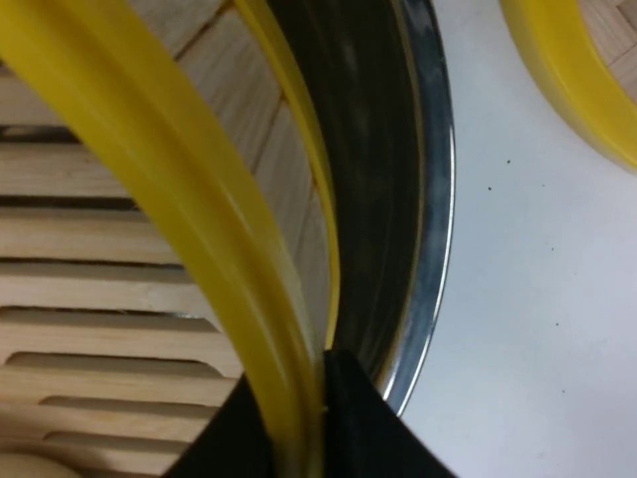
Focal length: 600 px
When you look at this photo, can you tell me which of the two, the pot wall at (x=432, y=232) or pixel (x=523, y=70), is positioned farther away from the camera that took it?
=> My answer is pixel (x=523, y=70).
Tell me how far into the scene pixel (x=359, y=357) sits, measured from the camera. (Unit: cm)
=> Its depth is about 16.1 centimeters.
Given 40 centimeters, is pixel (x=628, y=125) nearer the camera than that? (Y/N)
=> Y
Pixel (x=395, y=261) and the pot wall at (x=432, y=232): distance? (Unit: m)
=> My estimate is 0.013 meters.
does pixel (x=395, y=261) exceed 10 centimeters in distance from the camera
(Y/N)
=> Y
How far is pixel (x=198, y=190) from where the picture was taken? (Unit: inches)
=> The camera is 2.6 inches from pixel (x=198, y=190).
